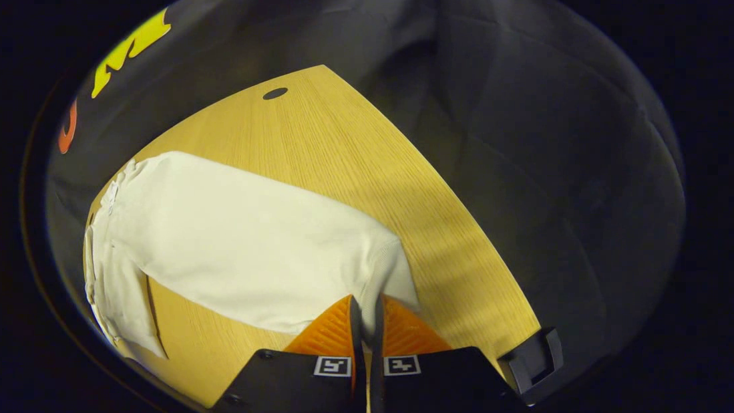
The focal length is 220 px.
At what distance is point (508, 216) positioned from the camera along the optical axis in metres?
0.499

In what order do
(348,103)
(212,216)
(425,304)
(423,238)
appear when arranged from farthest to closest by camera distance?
(348,103)
(212,216)
(423,238)
(425,304)

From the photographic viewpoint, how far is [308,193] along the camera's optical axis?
0.201 m

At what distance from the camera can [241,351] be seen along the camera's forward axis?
4.72 inches

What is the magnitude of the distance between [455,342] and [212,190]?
1.014 feet

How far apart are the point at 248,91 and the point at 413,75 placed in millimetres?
459

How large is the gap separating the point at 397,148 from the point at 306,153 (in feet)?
0.337

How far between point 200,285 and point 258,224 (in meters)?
0.098

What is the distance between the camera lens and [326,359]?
63 mm

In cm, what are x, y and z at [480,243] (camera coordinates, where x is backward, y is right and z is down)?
(-16.6, 9.9, 3.6)

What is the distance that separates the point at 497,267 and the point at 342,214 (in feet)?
0.484

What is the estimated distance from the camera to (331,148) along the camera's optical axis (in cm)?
23.5

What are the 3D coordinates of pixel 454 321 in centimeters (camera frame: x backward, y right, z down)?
(-13.3, 6.7, 10.1)

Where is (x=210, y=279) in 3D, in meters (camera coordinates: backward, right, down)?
(-0.154, -0.149, 0.078)

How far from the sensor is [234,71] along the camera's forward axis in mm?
362

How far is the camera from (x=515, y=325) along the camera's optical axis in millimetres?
122

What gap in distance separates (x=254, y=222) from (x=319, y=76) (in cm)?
39.4

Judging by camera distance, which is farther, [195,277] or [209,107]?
[209,107]

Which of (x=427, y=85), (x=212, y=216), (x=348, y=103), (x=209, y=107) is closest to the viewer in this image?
(x=212, y=216)

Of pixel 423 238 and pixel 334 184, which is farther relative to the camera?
pixel 334 184

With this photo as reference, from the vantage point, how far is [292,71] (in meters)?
0.436

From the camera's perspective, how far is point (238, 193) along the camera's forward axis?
209 mm
